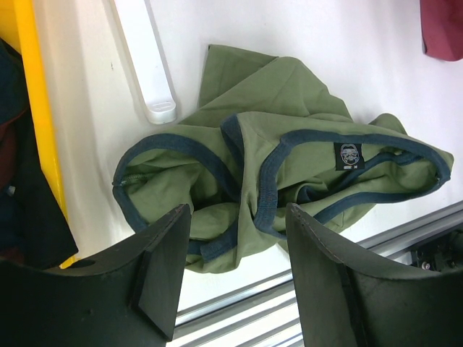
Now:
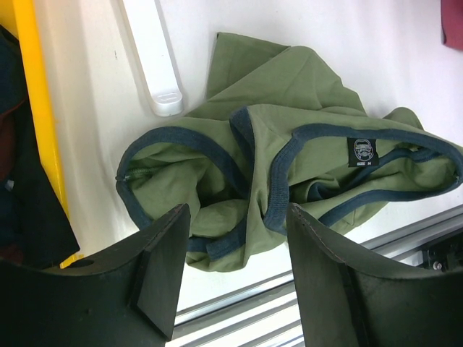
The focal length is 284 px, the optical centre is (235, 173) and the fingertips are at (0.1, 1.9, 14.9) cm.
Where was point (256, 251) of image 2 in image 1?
[247, 252]
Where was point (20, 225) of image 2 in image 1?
[21, 228]
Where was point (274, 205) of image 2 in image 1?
[263, 206]
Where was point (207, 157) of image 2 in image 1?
[199, 162]
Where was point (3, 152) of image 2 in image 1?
[6, 160]
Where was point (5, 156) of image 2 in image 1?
[7, 163]
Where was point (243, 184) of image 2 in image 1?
[234, 188]
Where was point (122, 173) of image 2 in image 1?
[119, 178]
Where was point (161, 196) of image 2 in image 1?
[156, 201]
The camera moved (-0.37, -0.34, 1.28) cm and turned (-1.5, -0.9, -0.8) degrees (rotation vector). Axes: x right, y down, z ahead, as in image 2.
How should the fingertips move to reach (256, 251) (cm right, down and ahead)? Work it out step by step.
Match in image 1: (247, 252)
Lens distortion: small
With the camera's turn undone = (247, 252) rotated by (1.5, 0.9, 0.8) degrees = (250, 244)
Disparity in y = 244 - 251 = -7 px, too small to triangulate
Estimated depth ≈ 27.0 cm
Right of the camera = (x - centre x) · depth / focal length = (256 - 235) · 27.0 / 284 = 2.0 cm
Down from the camera = (y - centre y) · depth / focal length = (251 - 173) · 27.0 / 284 = 7.4 cm
From the fingertips = (right, down, depth) - fingertips = (2.0, 7.4, 27.0) - (0.1, 1.9, 14.9) = (1.9, 5.5, 12.1) cm
Between the fingers? no
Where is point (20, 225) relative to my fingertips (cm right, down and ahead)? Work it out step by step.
Match in image 1: (21, 228)
Lens distortion: small
With the camera's turn undone = (21, 228) rotated by (1.5, 0.9, 0.8) degrees = (28, 217)
Disparity in x = 28 - 20 = 8 px, too small to triangulate
Estimated depth ≈ 19.8 cm
Right of the camera ≈ -15.2 cm
Down from the camera ≈ 3.6 cm
From the fingertips = (right, down, depth) - fingertips = (-15.2, 3.6, 19.8) - (0.1, 1.9, 14.9) = (-15.3, 1.7, 4.9) cm
Between the fingers? no
